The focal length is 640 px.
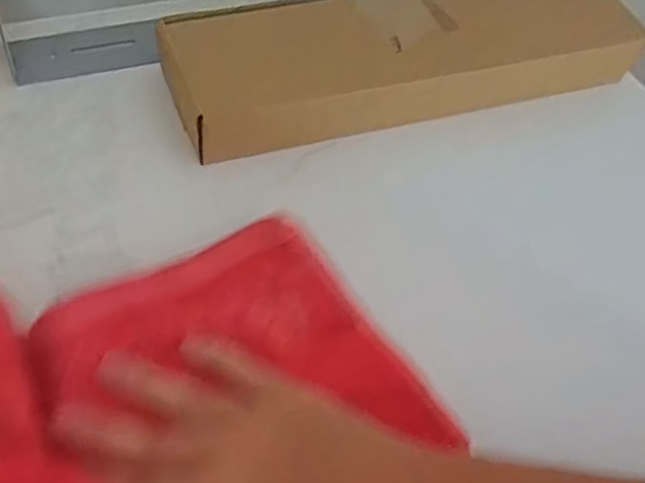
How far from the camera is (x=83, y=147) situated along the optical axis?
41.1 centimetres

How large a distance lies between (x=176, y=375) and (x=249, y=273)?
0.243 feet

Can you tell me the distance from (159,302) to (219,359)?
45 mm

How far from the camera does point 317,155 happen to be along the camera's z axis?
0.43 m

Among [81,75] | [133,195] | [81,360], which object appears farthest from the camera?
[81,75]

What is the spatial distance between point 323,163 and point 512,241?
0.13 metres

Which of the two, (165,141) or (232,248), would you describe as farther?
(165,141)

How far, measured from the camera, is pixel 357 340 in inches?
13.07

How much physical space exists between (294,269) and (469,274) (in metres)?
0.12

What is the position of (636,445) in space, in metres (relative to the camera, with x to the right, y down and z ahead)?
(0.163, 0.109, 0.350)

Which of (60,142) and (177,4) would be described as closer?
(60,142)

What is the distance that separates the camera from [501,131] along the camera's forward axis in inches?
17.67

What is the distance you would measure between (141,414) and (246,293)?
0.288ft

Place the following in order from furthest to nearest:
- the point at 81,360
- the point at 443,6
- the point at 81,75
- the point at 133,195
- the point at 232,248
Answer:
the point at 443,6 > the point at 81,75 > the point at 133,195 > the point at 232,248 > the point at 81,360

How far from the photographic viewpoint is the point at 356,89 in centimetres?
45.4

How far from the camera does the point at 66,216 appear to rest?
378 mm

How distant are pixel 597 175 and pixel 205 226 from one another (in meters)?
0.26

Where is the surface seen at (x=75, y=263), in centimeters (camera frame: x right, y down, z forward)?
(-14.3, 1.3, 35.7)

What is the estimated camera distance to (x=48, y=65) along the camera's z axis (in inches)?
17.84

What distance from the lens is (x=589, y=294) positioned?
1.338 feet

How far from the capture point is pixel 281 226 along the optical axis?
37.4 centimetres

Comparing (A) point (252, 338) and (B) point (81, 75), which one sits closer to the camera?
(A) point (252, 338)

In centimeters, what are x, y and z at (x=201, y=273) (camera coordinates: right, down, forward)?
(-6.6, 1.8, 33.9)
